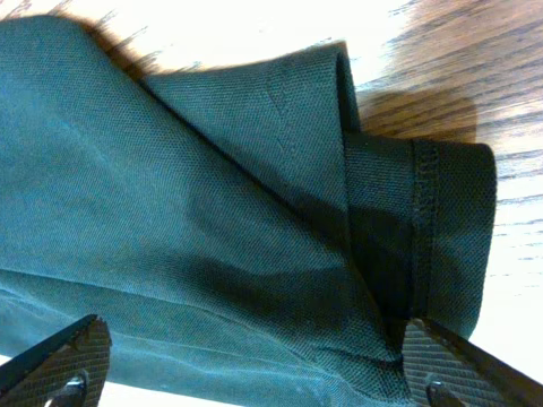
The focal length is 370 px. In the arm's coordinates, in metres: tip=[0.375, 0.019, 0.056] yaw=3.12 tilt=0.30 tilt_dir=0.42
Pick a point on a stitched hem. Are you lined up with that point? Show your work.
Stitched hem: pixel (423, 226)
Spot straight below the gripper: (288, 240)
Error right in the image ≈ 0.043 m
Error up in the image ≈ 0.012 m
Image right, in the arm's axes = (cos(yaw), sin(yaw)) = (cos(3.12), sin(3.12)) = (-1.000, 0.022)
Image up, in the arm's axes = (-sin(yaw), cos(yaw)) = (-0.022, -1.000)
Move = error right × image right + error up × image up = 0.043 × (-1.000, 0.022) + 0.012 × (-0.022, -1.000) = (-0.043, -0.011) m
New position = tip + move = (0.375, 0.019) + (-0.043, -0.011) = (0.332, 0.008) m
Length of the move = √((-0.043)² + (-0.011)²) = 0.044 m
Lined up (within 0.02 m)? 0.044 ≥ 0.02, so no
